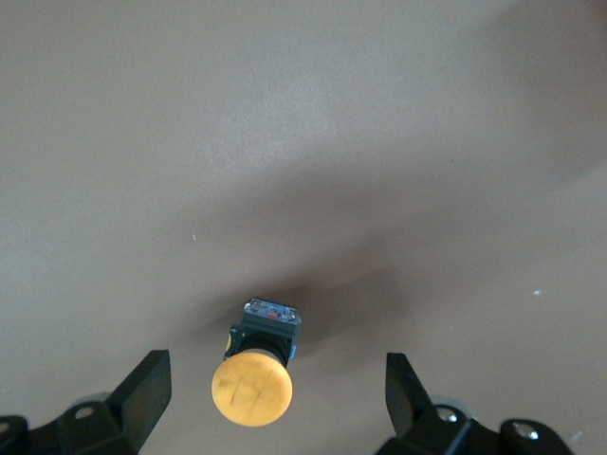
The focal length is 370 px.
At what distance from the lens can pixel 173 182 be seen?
0.767 feet

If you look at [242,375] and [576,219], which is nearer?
[242,375]

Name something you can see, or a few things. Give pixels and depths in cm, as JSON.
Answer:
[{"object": "yellow-capped push button", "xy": [255, 384], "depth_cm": 17.2}]

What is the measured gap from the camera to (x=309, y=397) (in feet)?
0.85

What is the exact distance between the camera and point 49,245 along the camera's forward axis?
243mm

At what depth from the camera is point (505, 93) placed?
22.1cm

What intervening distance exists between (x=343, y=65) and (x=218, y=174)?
0.333 ft

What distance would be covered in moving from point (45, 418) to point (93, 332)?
3.17 inches

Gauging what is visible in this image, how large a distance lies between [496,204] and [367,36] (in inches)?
5.17

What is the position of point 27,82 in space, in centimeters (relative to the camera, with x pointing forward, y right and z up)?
(22.4, -17.2, 9.0)

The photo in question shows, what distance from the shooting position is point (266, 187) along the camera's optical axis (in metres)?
0.23

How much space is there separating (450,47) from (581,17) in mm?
77

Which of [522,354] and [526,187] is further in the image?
[522,354]

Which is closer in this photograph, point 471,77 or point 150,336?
point 471,77

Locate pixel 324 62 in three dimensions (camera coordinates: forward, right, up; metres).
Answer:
(0.219, 0.011, 0.100)

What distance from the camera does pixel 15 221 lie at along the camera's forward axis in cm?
24.0

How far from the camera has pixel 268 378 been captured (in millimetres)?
172

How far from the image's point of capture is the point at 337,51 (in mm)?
218
